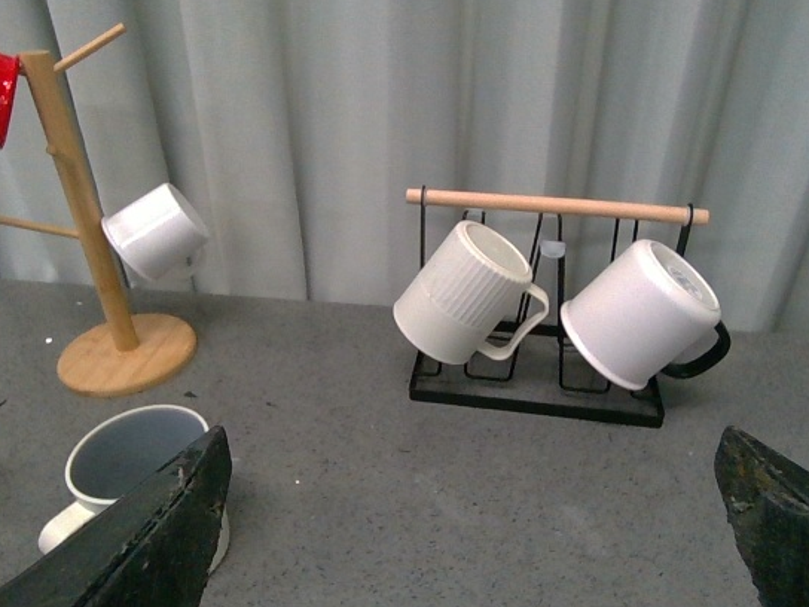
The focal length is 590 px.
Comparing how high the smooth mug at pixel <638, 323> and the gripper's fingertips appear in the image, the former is higher.
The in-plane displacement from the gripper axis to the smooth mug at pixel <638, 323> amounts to 0.159 m to the right and 0.160 m down.
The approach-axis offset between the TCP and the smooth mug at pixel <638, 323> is 0.301 m.
